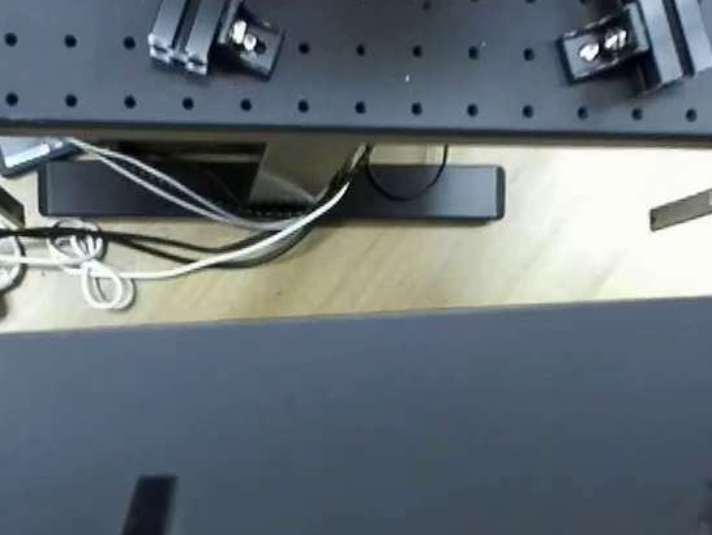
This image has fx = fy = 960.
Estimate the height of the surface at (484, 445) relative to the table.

0.0 cm

